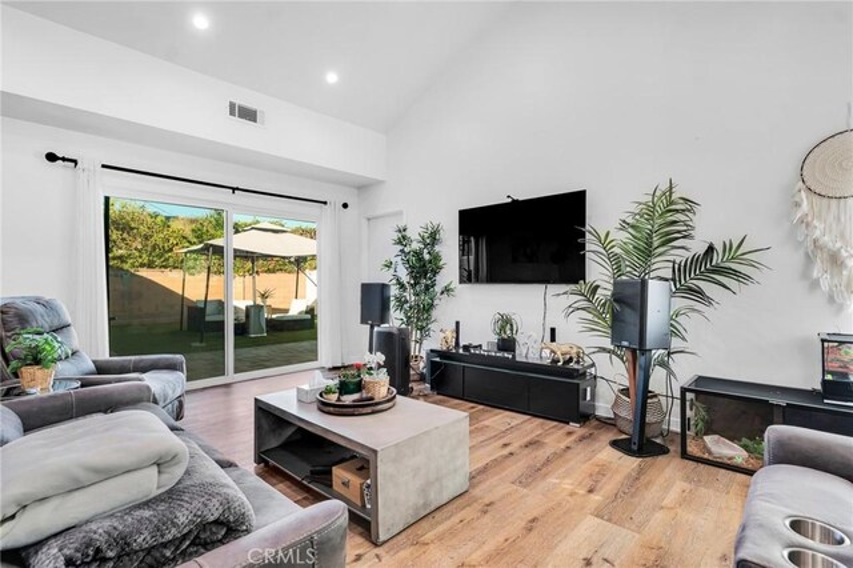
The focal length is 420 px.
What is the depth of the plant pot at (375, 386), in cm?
230.9
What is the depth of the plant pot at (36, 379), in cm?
206.2
